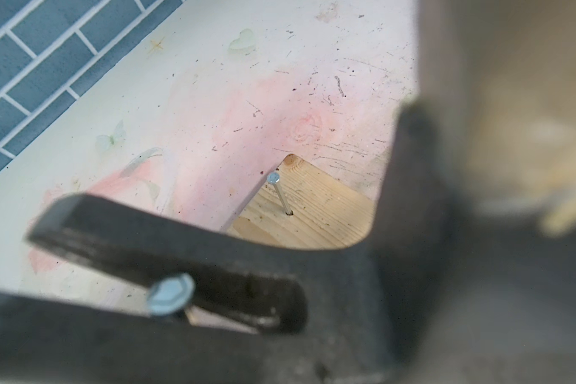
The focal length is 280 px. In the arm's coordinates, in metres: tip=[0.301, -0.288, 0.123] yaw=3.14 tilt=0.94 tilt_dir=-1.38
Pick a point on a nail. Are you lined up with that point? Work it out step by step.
Nail: at (272, 177)
Spot straight below the gripper: (310, 372)
Gap right in the image ≈ -0.013 m
Gap up in the image ≈ 0.117 m
Image right, in the arm's axes = (cos(yaw), sin(yaw)) = (cos(3.14), sin(3.14)) = (-1.000, 0.002)
Image up, in the arm's axes = (-sin(yaw), cos(yaw)) = (-0.002, -1.000)
Move = gap right × image right + gap up × image up = -0.013 × (-1.000, 0.002) + 0.117 × (-0.002, -1.000) = (0.013, -0.117) m
Goal = tip + move = (0.301, -0.288) + (0.013, -0.117) = (0.314, -0.405) m
Distance to move = √(0.013² + (-0.117)²) = 0.118 m
Lined up (within 0.02 m)? 0.118 ≥ 0.02, so no
